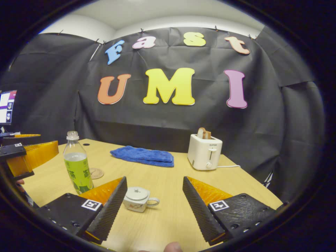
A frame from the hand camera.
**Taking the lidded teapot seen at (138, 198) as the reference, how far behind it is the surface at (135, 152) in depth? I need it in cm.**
Roughly 44.0 cm.

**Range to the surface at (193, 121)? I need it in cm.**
Roughly 70.2 cm.

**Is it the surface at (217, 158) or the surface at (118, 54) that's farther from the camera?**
The surface at (118, 54).

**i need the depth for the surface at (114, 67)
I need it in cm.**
Roughly 81.9 cm.

